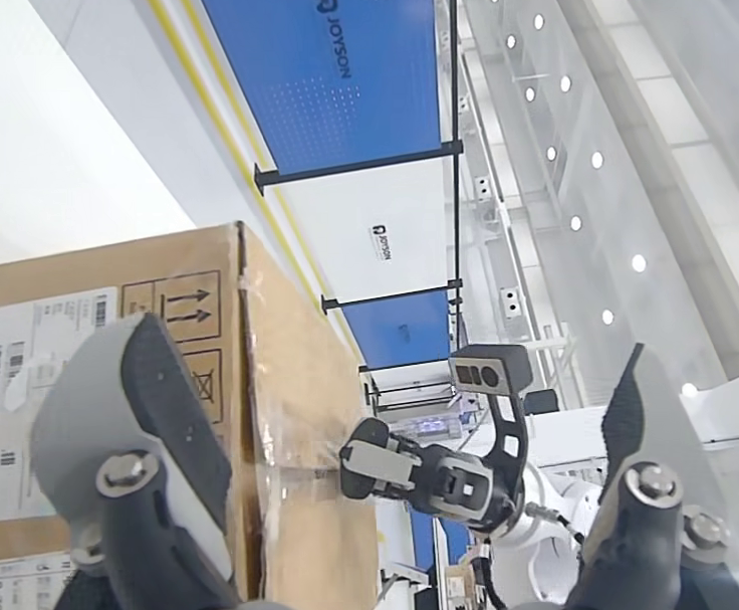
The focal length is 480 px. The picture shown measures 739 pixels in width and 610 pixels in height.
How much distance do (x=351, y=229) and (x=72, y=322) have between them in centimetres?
308.3

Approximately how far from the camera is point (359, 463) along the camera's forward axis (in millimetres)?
327

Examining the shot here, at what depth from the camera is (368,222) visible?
3197mm

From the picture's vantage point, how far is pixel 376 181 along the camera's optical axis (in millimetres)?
2879

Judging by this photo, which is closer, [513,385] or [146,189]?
[513,385]

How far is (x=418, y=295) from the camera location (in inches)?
157.89

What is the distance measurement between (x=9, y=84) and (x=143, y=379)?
13.46 inches

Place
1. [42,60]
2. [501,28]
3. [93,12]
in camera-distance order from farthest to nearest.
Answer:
[501,28] > [93,12] > [42,60]

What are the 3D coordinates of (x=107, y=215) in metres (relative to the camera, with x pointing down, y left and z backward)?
(-0.073, 0.214, -0.405)

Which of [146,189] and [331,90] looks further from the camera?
[331,90]

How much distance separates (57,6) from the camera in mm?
1311

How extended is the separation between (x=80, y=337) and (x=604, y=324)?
26.082 feet

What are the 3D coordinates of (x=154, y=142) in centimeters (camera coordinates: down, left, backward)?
(-57.3, 75.8, -174.6)

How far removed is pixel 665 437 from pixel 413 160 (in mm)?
2788

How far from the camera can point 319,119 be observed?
2.502 metres

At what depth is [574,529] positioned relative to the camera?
394 millimetres

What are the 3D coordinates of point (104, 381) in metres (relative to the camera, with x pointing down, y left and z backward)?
(0.013, 0.046, -0.084)

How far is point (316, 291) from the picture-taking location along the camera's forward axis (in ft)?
12.711

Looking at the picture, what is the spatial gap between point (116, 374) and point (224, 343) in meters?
0.134

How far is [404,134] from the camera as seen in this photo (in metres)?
2.582

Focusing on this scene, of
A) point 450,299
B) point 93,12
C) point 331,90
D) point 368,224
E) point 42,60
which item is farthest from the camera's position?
point 450,299

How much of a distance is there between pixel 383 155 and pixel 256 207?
767 mm

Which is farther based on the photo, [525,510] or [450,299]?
[450,299]
